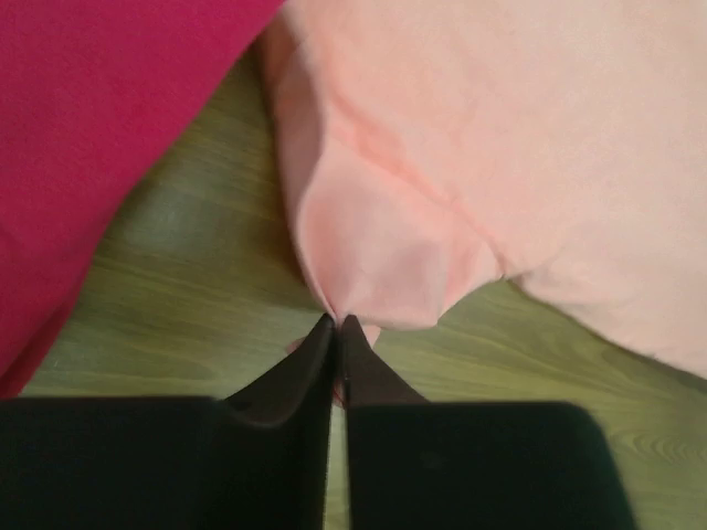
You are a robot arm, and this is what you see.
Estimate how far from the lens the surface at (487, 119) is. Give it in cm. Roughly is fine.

26cm.

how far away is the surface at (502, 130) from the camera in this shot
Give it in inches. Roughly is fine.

10in.

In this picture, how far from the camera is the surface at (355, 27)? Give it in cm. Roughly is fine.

21cm.

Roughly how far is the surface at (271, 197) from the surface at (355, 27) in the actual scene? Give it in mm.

93mm.

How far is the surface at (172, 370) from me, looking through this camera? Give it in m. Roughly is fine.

0.20m.

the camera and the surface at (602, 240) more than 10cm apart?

Yes.

